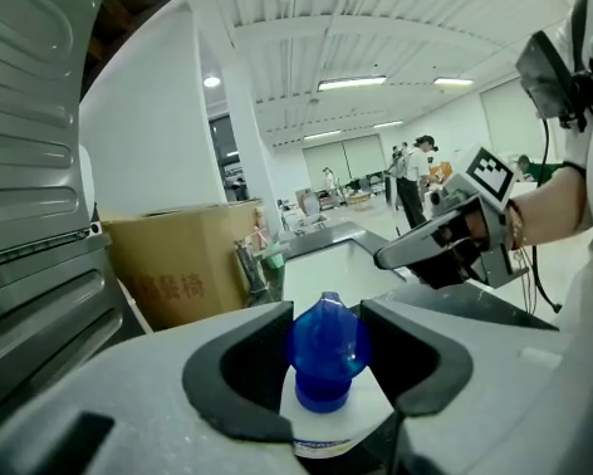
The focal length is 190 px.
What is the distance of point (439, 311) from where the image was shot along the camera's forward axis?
27.3cm

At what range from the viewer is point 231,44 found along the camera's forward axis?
4.112 feet

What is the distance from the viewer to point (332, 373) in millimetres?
89

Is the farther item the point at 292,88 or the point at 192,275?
the point at 292,88

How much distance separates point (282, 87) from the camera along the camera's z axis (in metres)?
2.703

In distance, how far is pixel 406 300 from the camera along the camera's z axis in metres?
0.334

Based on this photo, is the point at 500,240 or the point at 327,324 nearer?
the point at 327,324

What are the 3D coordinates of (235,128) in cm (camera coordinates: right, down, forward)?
(-67.7, -111.8, 178.1)

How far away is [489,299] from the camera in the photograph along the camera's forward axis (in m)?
0.229

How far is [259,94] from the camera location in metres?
2.834

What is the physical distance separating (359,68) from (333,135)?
7.975ft

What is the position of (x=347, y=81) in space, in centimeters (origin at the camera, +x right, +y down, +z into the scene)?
(71.1, -236.9, 220.8)

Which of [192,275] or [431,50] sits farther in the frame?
[431,50]

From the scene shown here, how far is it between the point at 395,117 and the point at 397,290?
607.4 centimetres

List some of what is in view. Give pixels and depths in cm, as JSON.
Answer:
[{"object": "blue cap", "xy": [324, 346], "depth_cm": 9.0}]

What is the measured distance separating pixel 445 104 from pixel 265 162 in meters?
5.632

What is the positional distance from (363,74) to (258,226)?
3.599m

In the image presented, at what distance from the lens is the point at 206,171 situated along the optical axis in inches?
42.24
